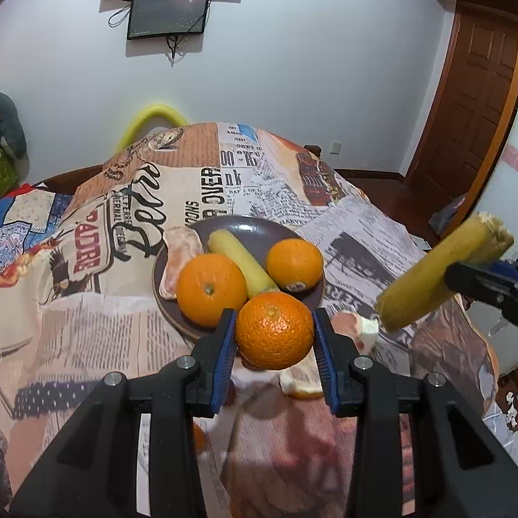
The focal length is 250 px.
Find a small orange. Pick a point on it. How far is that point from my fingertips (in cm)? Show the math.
Where the fingertips would meet: at (275, 317), depth ≈ 13.1 cm
Small orange: at (211, 284), depth ≈ 20.3 cm
Ahead = object depth − fingertip depth = 20.3 − 13.1 = 7.2 cm
Right of the fingertips ≈ -5.4 cm
Down from the fingertips ≈ -0.8 cm
Straight-line distance = √(ahead² + right² + down²) = √(7.2² + (-5.4)² + (-0.8)²) = 9.0 cm
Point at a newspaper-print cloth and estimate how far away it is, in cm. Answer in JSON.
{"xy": [73, 312], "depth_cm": 19.0}
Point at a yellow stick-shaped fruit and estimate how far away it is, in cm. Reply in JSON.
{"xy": [481, 238], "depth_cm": 10.7}
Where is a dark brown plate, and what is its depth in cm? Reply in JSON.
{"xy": [258, 235], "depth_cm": 33.2}
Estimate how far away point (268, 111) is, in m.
1.37
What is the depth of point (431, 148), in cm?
174.5
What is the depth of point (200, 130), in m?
0.56
